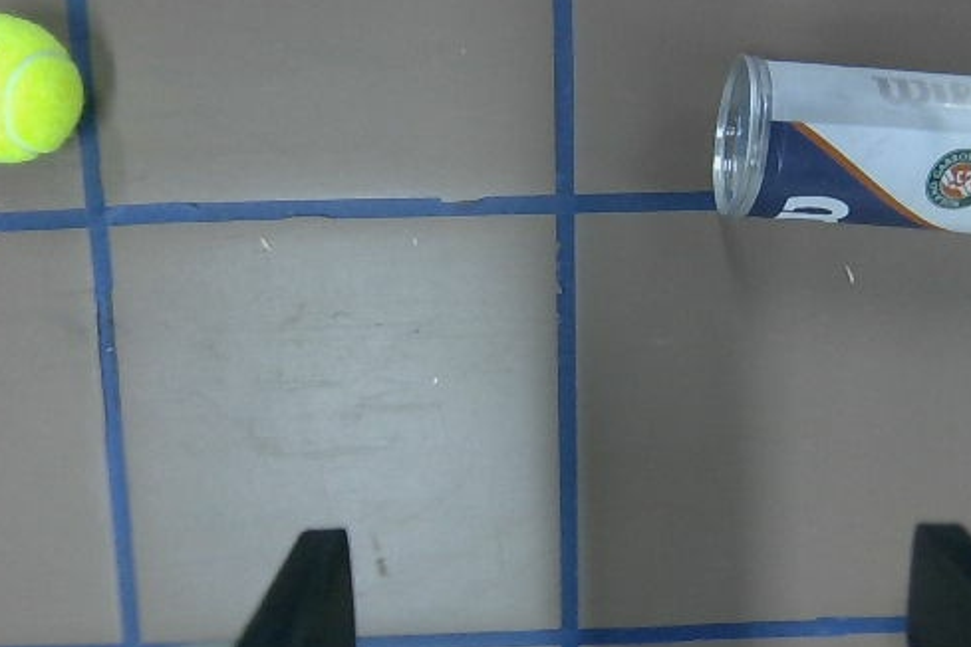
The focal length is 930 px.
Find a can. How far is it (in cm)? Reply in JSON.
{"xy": [817, 141], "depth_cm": 40.4}
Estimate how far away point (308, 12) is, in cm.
45.8
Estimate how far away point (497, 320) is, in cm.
48.3
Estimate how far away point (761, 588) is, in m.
0.51
